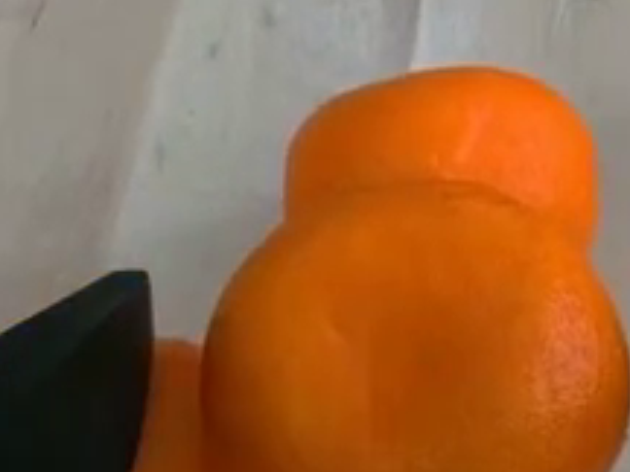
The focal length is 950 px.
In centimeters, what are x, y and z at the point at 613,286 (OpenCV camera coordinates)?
(4.8, 0.8, 15.2)

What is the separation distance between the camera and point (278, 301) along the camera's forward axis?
0.303 feet

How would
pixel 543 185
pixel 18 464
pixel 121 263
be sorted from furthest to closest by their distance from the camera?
1. pixel 121 263
2. pixel 543 185
3. pixel 18 464

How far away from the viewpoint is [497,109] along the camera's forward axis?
0.11 metres

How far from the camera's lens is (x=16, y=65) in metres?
0.18

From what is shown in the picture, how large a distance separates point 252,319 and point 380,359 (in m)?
0.01

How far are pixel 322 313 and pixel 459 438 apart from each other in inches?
0.68

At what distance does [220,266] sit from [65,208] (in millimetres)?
30

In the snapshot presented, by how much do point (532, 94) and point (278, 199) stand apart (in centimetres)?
5.8

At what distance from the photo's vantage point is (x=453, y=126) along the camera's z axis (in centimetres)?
11.2

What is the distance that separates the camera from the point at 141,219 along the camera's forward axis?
16.4cm

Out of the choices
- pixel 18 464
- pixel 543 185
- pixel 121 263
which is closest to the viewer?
pixel 18 464

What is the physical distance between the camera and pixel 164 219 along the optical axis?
16.3 centimetres

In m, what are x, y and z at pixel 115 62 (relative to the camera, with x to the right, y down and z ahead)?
(-0.037, -0.032, 0.177)

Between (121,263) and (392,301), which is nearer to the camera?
(392,301)

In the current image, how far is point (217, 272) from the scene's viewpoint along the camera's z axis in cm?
15.9

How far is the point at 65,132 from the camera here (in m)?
0.17

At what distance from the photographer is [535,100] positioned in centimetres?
11.6

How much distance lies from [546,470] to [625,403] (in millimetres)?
11

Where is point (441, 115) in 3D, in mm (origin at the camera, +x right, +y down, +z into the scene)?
(15, -14, 113)

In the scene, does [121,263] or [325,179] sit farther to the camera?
[121,263]

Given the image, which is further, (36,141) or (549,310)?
(36,141)
